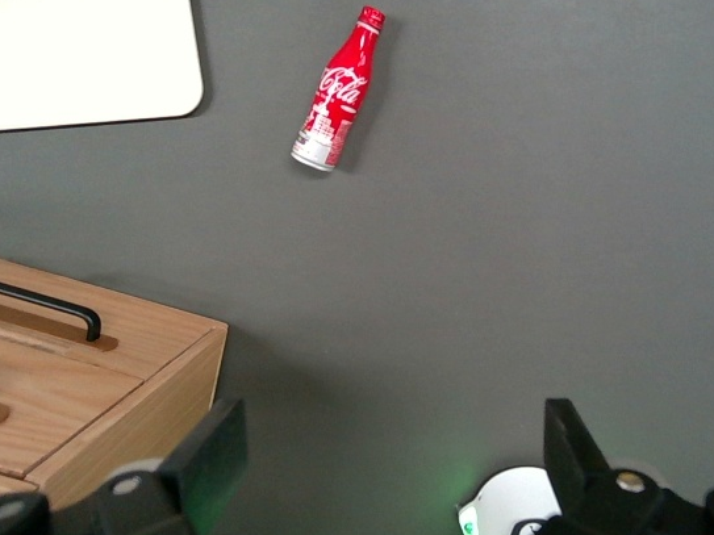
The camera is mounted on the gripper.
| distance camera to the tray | 59.7 centimeters. |
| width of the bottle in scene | 5.0 centimeters. |
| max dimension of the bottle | 18.8 centimeters. |
